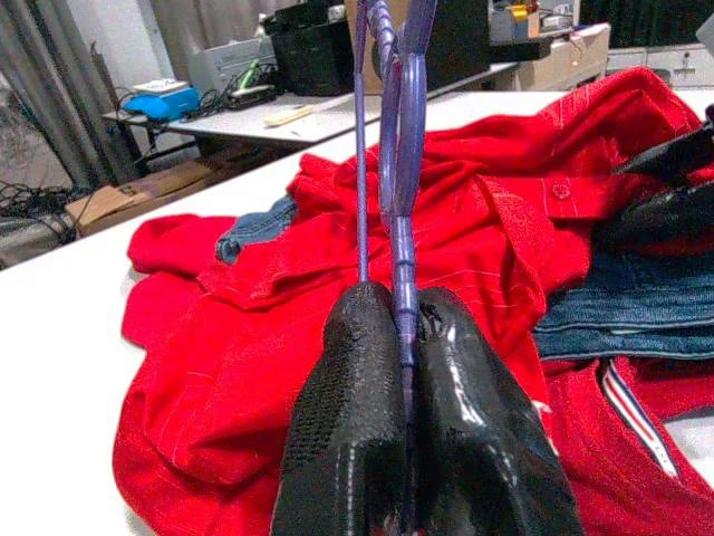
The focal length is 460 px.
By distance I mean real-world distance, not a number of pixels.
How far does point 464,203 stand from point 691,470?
0.505 feet

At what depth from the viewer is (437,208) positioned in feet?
0.842

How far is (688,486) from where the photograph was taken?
17.4cm

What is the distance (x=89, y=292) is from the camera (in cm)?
47.6

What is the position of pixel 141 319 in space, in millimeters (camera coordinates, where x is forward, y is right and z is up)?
(380, -185, -43)

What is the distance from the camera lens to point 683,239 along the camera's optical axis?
0.236m

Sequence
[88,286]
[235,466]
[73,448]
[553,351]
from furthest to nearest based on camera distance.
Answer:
[88,286] > [73,448] > [553,351] > [235,466]

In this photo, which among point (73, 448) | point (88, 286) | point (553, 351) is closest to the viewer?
point (553, 351)

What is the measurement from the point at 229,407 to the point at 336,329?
12.8 centimetres

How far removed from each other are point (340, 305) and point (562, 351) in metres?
0.181

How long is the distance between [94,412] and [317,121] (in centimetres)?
81.4

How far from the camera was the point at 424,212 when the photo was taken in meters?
0.259

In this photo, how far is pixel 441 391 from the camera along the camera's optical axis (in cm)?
6.3

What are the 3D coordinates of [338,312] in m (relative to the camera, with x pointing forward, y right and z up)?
(0.081, -0.004, -0.008)

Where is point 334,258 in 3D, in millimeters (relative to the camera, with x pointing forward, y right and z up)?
(261, -15, 6)

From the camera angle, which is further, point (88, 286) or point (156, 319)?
point (88, 286)

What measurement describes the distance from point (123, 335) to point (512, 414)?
385mm

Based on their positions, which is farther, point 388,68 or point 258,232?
point 258,232

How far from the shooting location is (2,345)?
16.27 inches

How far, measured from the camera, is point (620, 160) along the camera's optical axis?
263mm

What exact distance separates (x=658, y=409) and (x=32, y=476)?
352 millimetres

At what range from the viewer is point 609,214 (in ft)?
0.831

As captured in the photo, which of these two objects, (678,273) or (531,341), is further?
(678,273)
